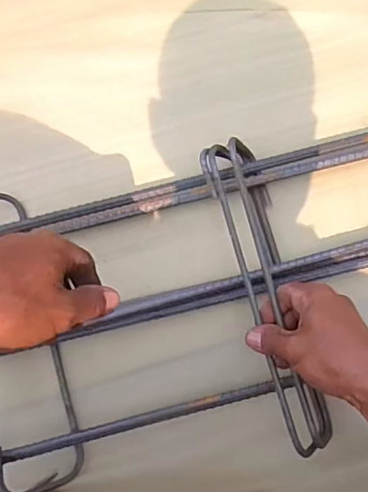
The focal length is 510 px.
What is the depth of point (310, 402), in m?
0.459
